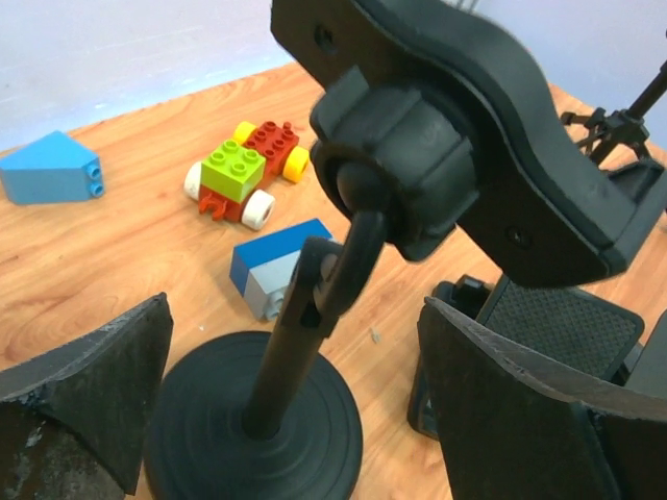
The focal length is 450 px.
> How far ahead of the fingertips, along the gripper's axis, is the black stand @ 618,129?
0.270 m
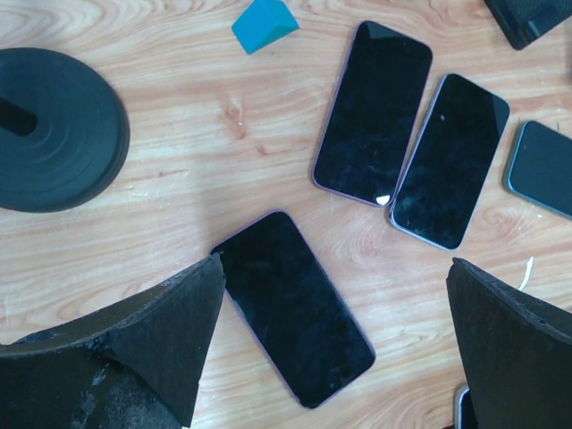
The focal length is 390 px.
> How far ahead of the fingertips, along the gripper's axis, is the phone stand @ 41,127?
0.124 m
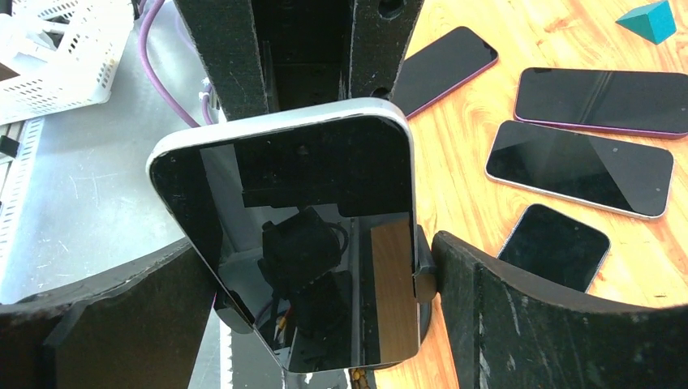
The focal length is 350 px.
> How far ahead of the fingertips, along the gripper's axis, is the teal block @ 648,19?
0.281 m
